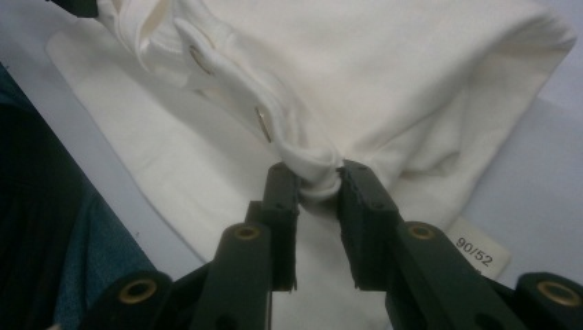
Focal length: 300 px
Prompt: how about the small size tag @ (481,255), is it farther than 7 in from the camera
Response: no

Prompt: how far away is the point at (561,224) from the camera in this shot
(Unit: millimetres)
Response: 119 mm

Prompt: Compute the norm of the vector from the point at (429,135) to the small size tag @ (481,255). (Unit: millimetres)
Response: 53 mm

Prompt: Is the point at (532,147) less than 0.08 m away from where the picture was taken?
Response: no

